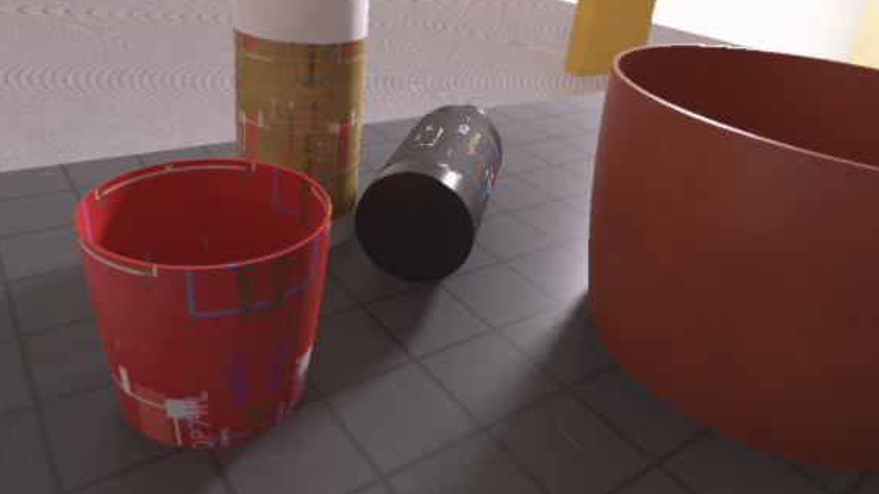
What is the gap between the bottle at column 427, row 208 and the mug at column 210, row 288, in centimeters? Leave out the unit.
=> 3
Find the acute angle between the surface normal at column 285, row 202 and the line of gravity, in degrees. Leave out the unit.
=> 86
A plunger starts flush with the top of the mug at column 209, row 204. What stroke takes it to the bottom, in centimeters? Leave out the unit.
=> 7
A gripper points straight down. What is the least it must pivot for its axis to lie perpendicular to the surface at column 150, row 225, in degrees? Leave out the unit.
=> 85
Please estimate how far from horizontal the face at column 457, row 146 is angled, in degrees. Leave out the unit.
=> 19
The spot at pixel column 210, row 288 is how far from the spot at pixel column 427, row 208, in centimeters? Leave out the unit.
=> 13
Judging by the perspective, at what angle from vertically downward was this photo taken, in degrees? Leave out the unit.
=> 61
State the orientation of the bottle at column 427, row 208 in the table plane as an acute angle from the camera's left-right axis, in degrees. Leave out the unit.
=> 78
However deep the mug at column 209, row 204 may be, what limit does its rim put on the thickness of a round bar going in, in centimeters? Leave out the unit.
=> 8
